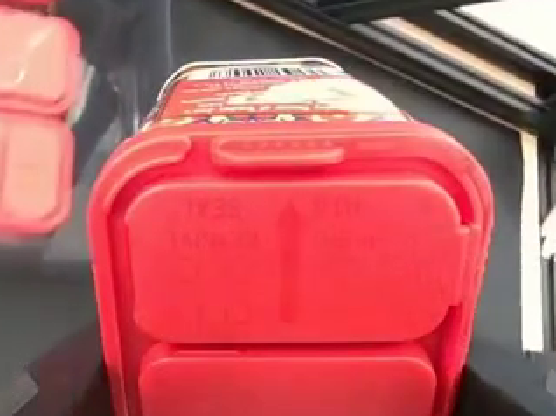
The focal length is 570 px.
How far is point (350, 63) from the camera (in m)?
0.428
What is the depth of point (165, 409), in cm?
7.4
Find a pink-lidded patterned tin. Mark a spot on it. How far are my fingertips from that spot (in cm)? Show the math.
Where the fingertips would meet: pixel (265, 333), depth ~ 11.0 cm
Pink-lidded patterned tin: pixel (287, 299), depth ~ 6.9 cm
Ahead = object depth - fingertip depth = 6.9 - 11.0 = -4.1 cm
Right of the fingertips ~ -0.1 cm
Down from the fingertips ~ -1.1 cm
Distance = sqrt(ahead**2 + right**2 + down**2) = sqrt((-4.1)**2 + (-0.1)**2 + (-1.1)**2) = 4.2 cm
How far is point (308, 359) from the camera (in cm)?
7.2
